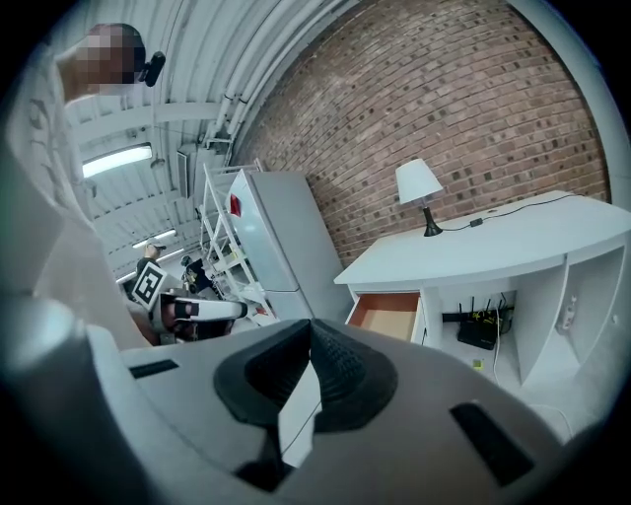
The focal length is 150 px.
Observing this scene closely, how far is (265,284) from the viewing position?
1176 millimetres

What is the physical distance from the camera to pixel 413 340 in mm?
378

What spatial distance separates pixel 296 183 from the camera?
44.78 inches

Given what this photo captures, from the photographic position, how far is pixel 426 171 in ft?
1.731

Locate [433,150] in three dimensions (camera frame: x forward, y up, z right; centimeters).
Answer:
(62.0, 56.4, 68.6)

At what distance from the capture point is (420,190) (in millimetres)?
541

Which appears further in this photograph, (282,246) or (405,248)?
(282,246)

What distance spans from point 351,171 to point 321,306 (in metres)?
1.013

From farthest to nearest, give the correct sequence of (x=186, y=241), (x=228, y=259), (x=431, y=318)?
(x=186, y=241) → (x=228, y=259) → (x=431, y=318)

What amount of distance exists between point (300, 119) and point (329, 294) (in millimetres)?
1526

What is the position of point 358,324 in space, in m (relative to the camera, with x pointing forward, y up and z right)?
(0.650, -0.354, 0.216)

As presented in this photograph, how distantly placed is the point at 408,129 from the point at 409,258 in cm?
78.1

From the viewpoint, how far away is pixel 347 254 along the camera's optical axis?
130.6 cm

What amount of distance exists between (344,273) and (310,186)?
0.936 metres

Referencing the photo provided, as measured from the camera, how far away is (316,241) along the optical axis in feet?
3.802

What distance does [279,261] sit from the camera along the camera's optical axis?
2.996 feet

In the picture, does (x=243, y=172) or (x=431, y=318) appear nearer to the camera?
(x=431, y=318)

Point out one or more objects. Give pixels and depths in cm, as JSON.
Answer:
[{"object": "drawer", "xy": [389, 314], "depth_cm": 61.3}]
